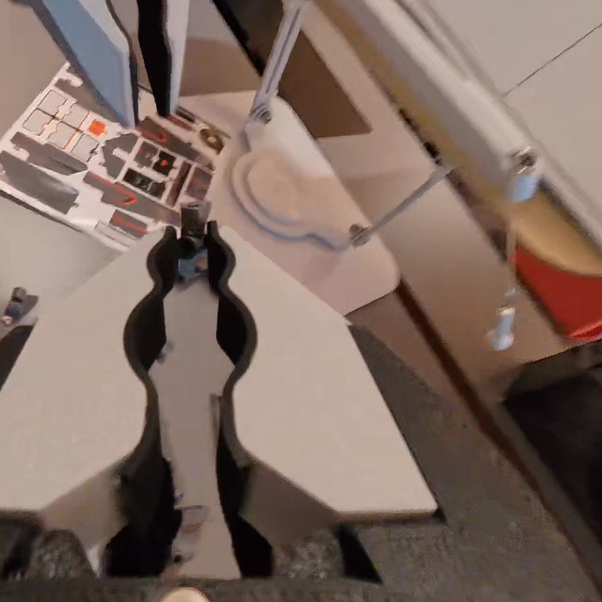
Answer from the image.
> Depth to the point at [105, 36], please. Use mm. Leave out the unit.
134
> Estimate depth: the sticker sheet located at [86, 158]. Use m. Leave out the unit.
0.325
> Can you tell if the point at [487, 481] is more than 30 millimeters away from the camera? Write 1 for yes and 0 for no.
1
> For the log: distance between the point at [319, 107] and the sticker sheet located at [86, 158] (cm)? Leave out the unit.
27.7
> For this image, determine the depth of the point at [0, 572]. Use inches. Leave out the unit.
2.1
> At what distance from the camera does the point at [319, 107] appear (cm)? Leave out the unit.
52.2
